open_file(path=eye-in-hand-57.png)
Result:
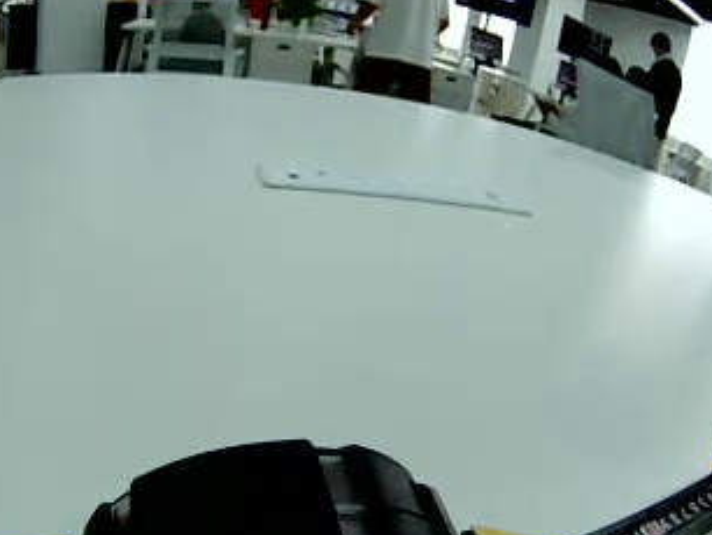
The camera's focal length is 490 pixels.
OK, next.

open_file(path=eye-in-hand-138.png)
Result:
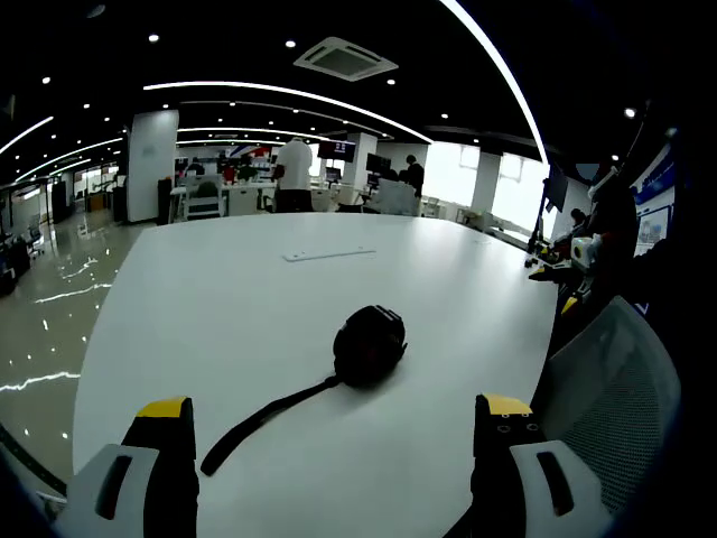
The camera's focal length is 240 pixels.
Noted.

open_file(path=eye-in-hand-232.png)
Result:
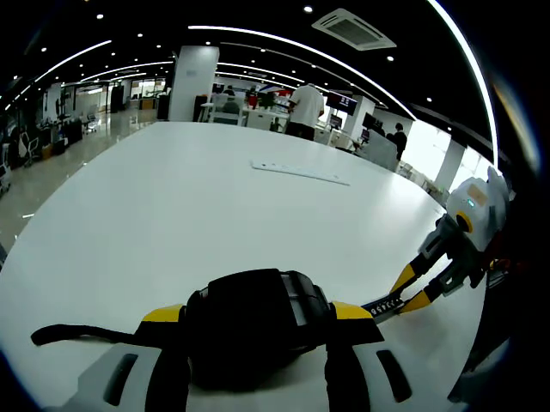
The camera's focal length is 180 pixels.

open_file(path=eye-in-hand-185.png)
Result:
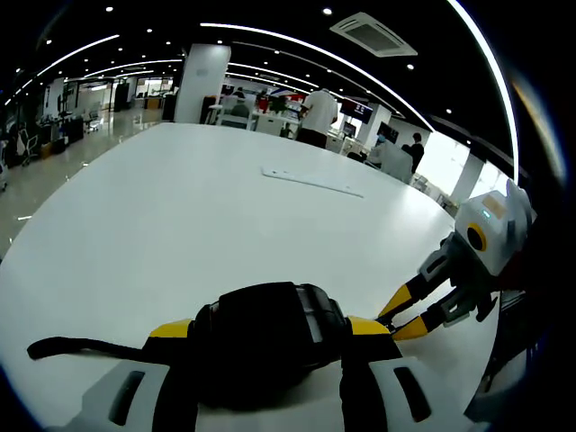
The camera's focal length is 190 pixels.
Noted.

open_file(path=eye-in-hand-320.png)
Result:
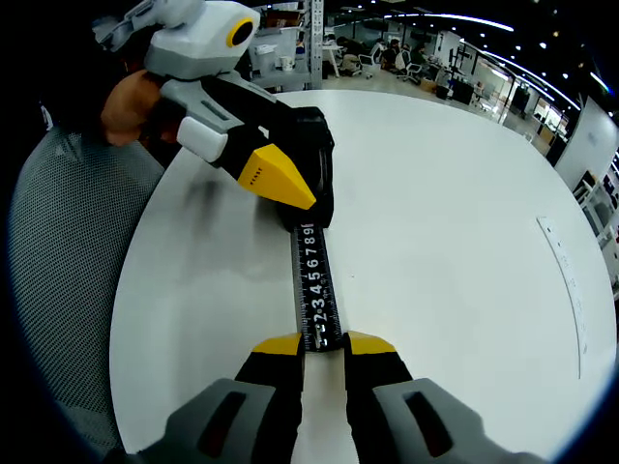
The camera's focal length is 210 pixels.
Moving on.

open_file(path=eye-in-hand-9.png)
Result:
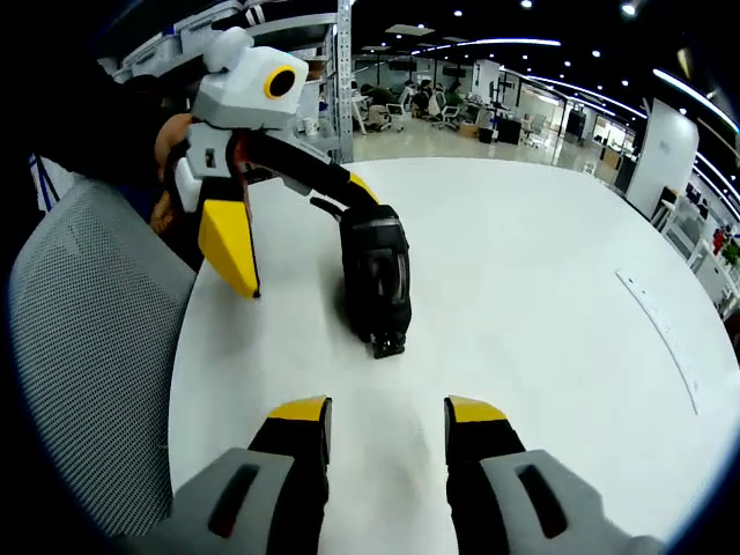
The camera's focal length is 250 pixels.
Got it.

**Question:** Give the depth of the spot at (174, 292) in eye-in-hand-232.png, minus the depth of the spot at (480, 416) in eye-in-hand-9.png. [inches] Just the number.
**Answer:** 2.4

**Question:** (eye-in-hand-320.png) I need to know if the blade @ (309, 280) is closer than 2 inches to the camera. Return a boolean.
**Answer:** False

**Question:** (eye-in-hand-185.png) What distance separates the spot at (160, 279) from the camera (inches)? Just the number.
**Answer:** 6.0

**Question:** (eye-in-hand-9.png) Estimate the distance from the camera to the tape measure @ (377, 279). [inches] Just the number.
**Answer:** 6.4

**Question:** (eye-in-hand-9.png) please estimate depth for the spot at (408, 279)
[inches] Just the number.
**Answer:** 6.7

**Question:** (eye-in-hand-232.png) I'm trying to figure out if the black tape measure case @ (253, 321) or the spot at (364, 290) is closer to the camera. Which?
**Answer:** black tape measure case @ (253, 321)

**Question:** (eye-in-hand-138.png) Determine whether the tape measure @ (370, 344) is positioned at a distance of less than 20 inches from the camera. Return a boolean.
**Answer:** True

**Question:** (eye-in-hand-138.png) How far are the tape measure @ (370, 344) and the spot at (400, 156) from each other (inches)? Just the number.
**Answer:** 292.4

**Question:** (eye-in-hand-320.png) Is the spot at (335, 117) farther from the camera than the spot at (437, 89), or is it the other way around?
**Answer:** spot at (437, 89)

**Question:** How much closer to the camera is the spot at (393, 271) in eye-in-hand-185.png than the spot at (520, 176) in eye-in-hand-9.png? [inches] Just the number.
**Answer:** 8.4

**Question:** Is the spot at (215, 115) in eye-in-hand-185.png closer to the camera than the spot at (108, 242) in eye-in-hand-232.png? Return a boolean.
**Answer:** False

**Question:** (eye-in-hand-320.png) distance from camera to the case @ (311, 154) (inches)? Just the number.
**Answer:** 5.2

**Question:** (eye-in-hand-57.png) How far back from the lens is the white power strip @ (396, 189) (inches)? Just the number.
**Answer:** 19.3

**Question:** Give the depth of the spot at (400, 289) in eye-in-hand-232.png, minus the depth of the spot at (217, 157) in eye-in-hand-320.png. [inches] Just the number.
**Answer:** 3.3

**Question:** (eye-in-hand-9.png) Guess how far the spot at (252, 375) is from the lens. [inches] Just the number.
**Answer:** 6.6

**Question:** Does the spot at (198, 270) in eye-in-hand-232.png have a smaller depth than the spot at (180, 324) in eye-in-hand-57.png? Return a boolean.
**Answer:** True

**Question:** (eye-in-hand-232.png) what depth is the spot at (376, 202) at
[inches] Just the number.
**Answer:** 17.9

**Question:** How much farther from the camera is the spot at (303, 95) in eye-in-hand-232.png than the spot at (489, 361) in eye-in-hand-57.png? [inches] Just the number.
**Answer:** 78.6

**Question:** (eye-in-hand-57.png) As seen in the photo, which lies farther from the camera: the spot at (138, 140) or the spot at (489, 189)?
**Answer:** spot at (489, 189)

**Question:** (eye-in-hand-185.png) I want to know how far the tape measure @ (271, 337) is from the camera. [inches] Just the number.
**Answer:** 2.5

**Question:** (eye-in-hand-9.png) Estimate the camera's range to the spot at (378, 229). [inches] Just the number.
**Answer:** 6.2

